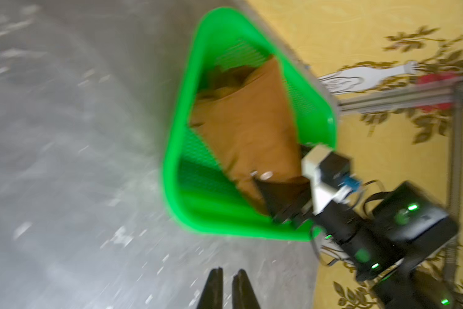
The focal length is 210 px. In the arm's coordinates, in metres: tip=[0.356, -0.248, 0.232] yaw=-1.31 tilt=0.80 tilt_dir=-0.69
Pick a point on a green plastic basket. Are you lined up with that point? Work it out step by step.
Green plastic basket: pixel (205, 182)
Spot straight below the gripper: (112, 200)
Error right in the picture ≈ 0.145 m
Error up in the picture ≈ 0.010 m
Picture right, in the arm's axes = (cos(yaw), sin(yaw)) = (cos(-1.31), sin(-1.31)) = (0.258, -0.966)
Picture up, in the arm's axes = (-sin(yaw), cos(yaw)) = (0.966, 0.258)
Move = error right × picture right + error up × picture up = 0.145 × (0.258, -0.966) + 0.010 × (0.966, 0.258) = (0.047, -0.137) m
Target = tip + move = (0.356, -0.248) + (0.047, -0.137) = (0.403, -0.385) m
Length of the move = √(0.047² + (-0.137)²) = 0.145 m
Lined up (within 0.02 m)? 0.145 ≥ 0.02, so no
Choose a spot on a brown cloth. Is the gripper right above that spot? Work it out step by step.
Brown cloth: pixel (242, 121)
Spot straight below the gripper: (112, 200)
Error right in the picture ≈ 0.142 m
Error up in the picture ≈ 0.098 m
Picture right, in the arm's axes = (cos(yaw), sin(yaw)) = (cos(-1.31), sin(-1.31)) = (0.258, -0.966)
Picture up, in the arm's axes = (-sin(yaw), cos(yaw)) = (0.966, 0.258)
Move = error right × picture right + error up × picture up = 0.142 × (0.258, -0.966) + 0.098 × (0.966, 0.258) = (0.131, -0.112) m
Target = tip + move = (0.356, -0.248) + (0.131, -0.112) = (0.487, -0.360) m
Length of the move = √(0.131² + (-0.112)²) = 0.172 m
Lined up (within 0.02 m)? 0.172 ≥ 0.02, so no
